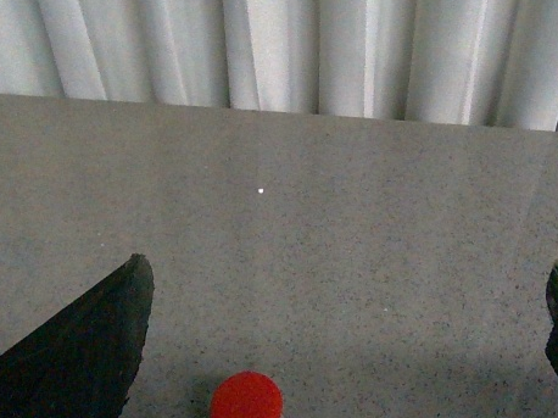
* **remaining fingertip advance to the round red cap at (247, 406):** 81 millimeters
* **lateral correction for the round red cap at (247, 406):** left
